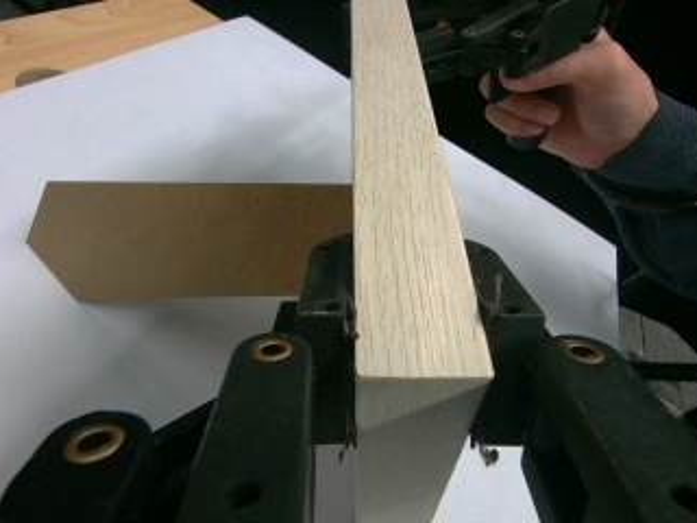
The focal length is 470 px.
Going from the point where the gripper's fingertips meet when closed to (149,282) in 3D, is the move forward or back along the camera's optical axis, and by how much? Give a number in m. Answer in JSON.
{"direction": "forward", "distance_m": 0.129}

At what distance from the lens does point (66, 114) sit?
33.1cm

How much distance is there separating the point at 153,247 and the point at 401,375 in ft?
0.64

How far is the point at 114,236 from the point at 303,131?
0.24 m

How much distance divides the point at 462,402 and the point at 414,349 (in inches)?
0.46

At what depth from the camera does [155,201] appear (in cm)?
22.5

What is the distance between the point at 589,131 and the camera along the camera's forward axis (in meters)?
0.30

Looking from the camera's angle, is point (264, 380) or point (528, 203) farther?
point (528, 203)

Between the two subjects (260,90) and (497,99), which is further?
(260,90)

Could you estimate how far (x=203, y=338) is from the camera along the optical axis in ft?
0.86

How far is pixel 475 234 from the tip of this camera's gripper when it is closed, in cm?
34.3

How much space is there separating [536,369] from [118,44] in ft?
1.63

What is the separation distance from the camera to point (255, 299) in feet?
0.96

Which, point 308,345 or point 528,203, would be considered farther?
point 528,203

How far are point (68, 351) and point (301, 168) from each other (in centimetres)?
22.9

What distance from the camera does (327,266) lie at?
9.6 cm

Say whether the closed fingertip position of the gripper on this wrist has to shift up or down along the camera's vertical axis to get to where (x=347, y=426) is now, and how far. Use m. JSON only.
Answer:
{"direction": "down", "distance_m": 0.027}

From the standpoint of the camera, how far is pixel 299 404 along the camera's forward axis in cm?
6.2

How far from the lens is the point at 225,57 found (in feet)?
1.53

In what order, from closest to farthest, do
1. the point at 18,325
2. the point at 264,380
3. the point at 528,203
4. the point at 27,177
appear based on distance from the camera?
the point at 264,380 → the point at 18,325 → the point at 27,177 → the point at 528,203

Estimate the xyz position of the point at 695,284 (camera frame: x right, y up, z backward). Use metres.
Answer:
(0.240, -0.016, -0.321)

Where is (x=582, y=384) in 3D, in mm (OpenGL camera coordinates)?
(32, -17, -65)

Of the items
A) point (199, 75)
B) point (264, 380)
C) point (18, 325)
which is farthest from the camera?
point (199, 75)

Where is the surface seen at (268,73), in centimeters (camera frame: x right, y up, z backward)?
(-8.1, 19.2, -48.1)

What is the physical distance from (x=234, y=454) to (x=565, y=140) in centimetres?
32.1

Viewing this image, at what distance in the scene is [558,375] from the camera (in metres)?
0.07

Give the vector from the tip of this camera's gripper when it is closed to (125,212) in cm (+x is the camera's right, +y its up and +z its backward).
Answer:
(-11.9, 2.6, -11.7)
